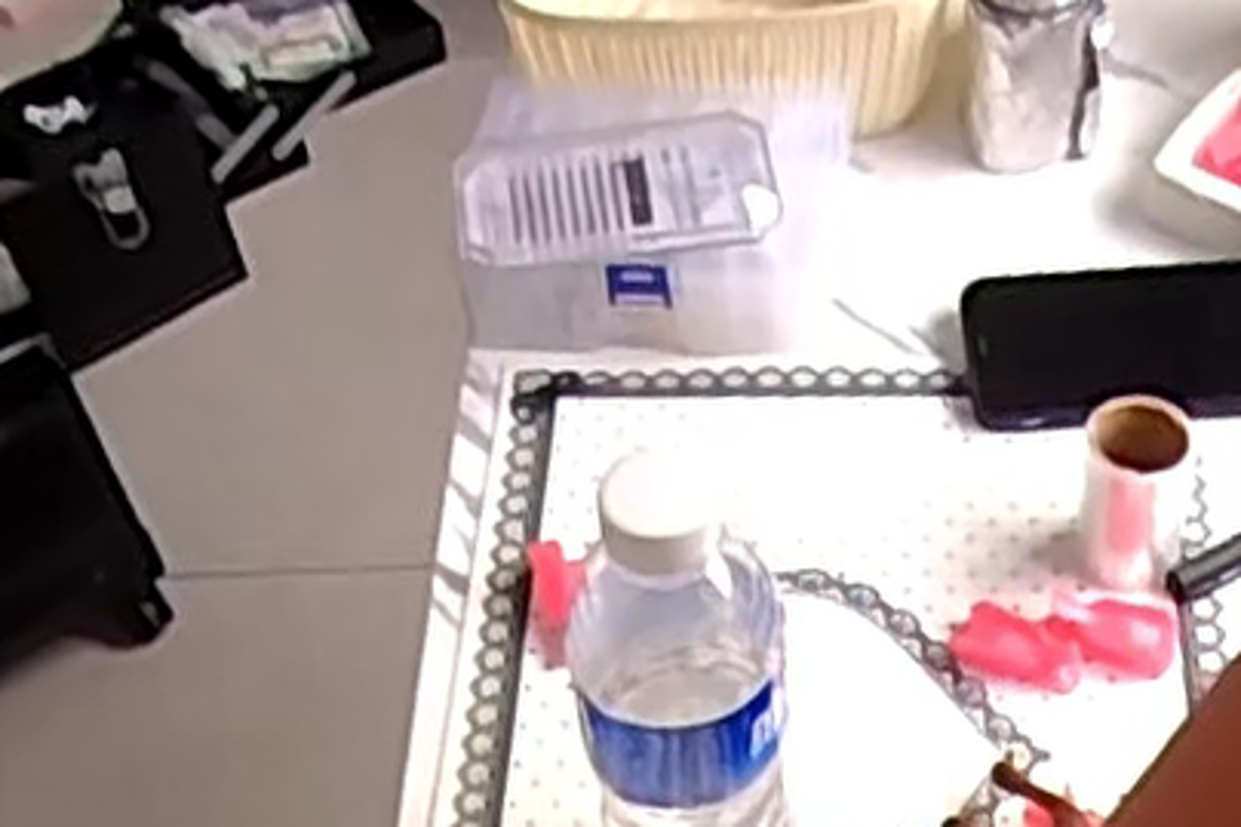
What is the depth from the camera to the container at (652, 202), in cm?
86.9
